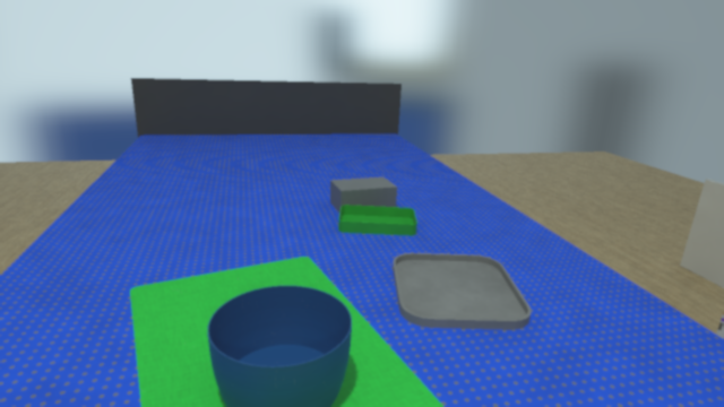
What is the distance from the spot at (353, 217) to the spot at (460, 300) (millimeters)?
415 mm
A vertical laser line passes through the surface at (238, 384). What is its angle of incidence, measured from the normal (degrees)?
86 degrees
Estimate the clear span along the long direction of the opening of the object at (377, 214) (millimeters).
174 mm
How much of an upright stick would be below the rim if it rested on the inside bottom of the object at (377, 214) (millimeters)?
25 mm
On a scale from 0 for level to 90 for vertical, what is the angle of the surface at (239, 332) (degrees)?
82 degrees
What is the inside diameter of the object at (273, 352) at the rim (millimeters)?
164 mm
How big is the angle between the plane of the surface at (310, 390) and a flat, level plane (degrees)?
85 degrees
